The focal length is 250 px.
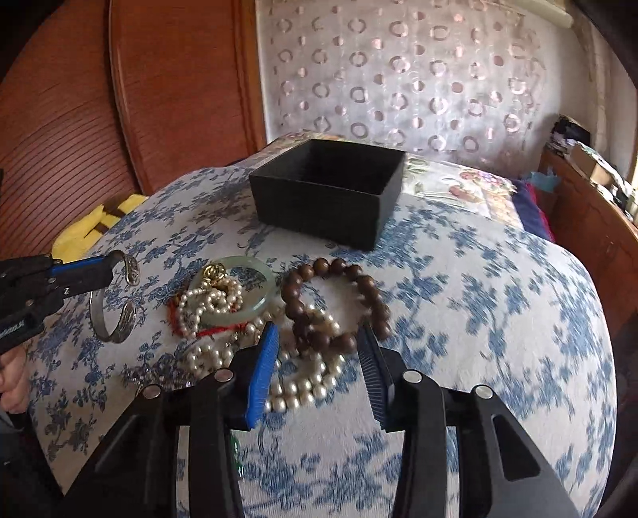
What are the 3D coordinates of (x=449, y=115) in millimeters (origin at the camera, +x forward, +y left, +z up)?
(1434, -1023, 1194)

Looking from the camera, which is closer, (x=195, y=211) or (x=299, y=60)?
(x=195, y=211)

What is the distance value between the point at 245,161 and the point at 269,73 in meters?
1.433

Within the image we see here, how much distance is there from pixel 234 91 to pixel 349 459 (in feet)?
4.647

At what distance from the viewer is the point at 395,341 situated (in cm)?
15.3

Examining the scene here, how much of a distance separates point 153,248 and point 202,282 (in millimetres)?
122

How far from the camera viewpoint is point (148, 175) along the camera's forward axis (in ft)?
2.403

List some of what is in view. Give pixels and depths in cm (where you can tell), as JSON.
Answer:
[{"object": "pearl necklace", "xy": [303, 383]}, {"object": "blue-flowered bedspread", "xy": [479, 303], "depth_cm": 16.7}, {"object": "silver cuff bracelet", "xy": [114, 297]}, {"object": "brown wooden bead bracelet", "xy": [335, 303]}, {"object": "open black box", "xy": [327, 191], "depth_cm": 19.1}, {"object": "green jade bangle", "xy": [255, 293]}]

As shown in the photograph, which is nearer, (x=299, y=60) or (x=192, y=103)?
(x=192, y=103)

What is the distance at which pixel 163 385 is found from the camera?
0.131 metres

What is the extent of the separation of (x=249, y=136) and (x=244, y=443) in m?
1.447

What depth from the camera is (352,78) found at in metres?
1.519

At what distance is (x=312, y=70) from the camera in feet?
5.137

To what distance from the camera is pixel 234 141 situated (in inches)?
44.36

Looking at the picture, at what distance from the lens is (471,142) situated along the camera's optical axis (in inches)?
58.57

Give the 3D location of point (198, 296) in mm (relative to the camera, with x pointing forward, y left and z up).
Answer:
(170, 90, -21)

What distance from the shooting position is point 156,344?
0.155 m

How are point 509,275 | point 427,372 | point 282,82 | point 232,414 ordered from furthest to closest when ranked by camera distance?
point 282,82, point 509,275, point 427,372, point 232,414
